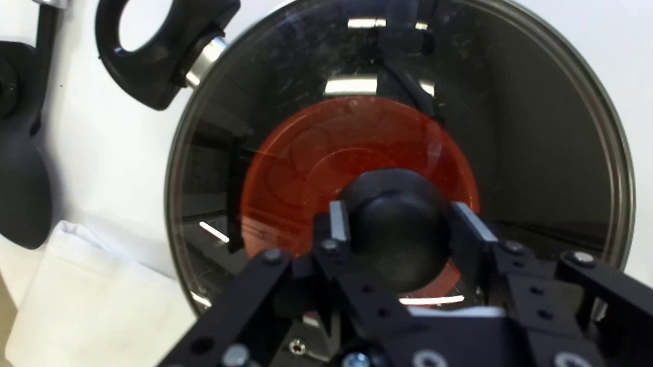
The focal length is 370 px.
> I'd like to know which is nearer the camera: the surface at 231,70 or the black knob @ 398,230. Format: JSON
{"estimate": "black knob @ 398,230"}
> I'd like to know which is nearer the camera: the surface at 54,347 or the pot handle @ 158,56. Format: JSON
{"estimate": "pot handle @ 158,56"}
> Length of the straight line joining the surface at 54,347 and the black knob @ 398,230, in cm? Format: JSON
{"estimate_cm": 33.3}
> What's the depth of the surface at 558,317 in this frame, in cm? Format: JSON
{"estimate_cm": 8.8}
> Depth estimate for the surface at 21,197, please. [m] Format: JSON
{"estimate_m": 0.309}
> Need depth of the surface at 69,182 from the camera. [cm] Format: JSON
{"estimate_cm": 32.6}
